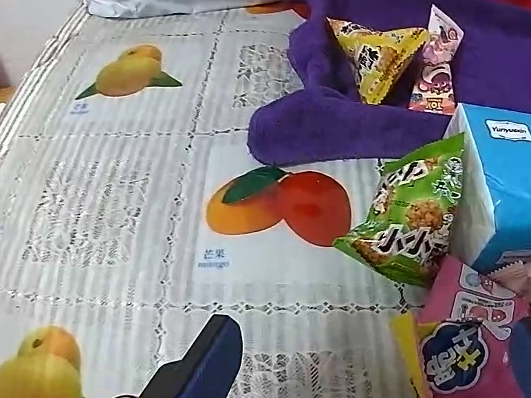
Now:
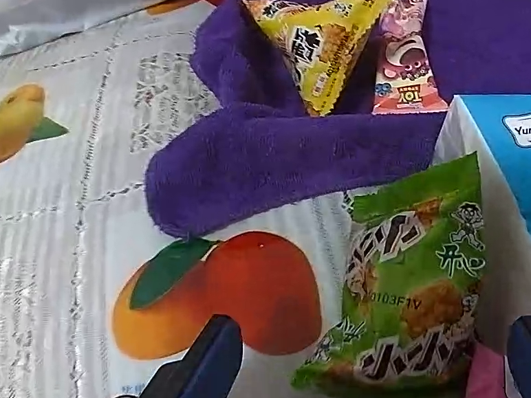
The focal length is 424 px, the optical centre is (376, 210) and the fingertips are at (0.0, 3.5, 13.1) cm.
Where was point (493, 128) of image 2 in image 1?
[478, 124]
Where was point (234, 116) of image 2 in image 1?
[316, 94]
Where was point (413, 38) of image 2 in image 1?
[443, 65]
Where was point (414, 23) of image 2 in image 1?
[447, 55]
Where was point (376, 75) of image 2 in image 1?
[413, 87]
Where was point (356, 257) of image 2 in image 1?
[383, 187]
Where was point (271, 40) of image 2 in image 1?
[344, 51]
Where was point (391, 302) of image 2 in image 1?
[402, 205]
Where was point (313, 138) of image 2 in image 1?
[366, 117]
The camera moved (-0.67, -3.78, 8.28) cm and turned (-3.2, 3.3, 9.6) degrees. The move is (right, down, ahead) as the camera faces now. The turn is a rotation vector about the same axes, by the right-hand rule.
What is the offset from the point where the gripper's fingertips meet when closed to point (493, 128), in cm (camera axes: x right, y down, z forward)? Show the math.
Match in image 1: (478, 124)
Lens distortion: small
Corrected for the turn = (478, 124) rotated by (3.2, -3.3, -9.6) degrees = (436, 86)
Parallax in x = 436 - 493 = -57 px
Pixels from centre = 436 - 376 = 60 px
Depth = (focal length * move right - pixels from centre * move ahead) / parallax = (424 * (-0.67) - 60 * 8.28) / (-57) = (-284.08 - 496.8) / (-57) = -780.88 / (-57) = 13.7 cm
Right of the camera: about 4.0 cm
Down from the camera: about -2.8 cm
Offset = (right, down, depth) - fingertips = (4.0, -2.8, 13.7) - (0.0, 3.5, 13.1) = (4.0, -6.3, 0.6) cm
Between the fingers? no
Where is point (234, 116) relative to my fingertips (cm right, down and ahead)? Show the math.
Match in image 1: (316, 94)
Lens distortion: too large to triangulate
Depth by eye: about 14.5 cm
Right of the camera: about -5.1 cm
Down from the camera: about -3.4 cm
Offset = (right, down, depth) - fingertips = (-5.1, -3.4, 14.5) - (0.0, 3.5, 13.1) = (-5.1, -6.9, 1.4) cm
Between the fingers? no
